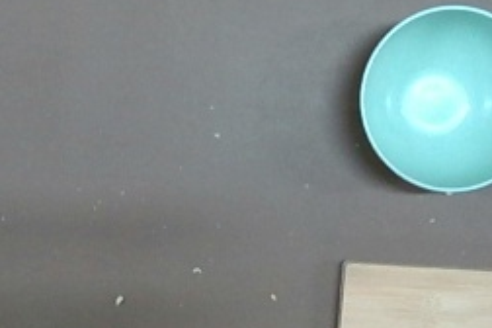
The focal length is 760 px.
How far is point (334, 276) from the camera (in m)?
0.599
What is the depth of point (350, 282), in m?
0.588
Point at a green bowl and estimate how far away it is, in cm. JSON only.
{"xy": [451, 102], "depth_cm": 58.1}
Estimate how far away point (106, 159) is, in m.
0.596
